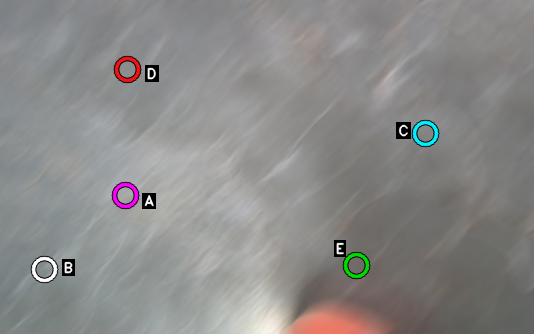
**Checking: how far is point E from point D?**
0.106 m

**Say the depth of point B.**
0.159 m

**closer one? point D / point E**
point E

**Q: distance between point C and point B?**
0.150 m

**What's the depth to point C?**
0.096 m

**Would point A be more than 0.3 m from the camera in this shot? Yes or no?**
no

